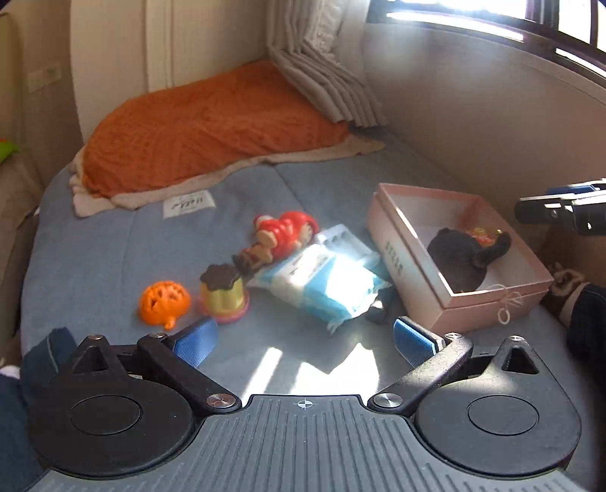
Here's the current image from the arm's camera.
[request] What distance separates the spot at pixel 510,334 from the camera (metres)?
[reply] That's 0.272 meters.
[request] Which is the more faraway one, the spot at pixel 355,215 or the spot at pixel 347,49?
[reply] The spot at pixel 347,49 is the farther one.
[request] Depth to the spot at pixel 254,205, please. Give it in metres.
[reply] I'd estimate 0.450 meters.
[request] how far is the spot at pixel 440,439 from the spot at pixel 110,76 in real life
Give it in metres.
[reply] 0.924 meters
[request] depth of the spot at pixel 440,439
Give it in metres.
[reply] That's 0.045 meters.
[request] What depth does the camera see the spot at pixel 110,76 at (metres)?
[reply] Close to 0.541 meters.
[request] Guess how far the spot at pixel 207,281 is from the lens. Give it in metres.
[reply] That's 0.266 meters.
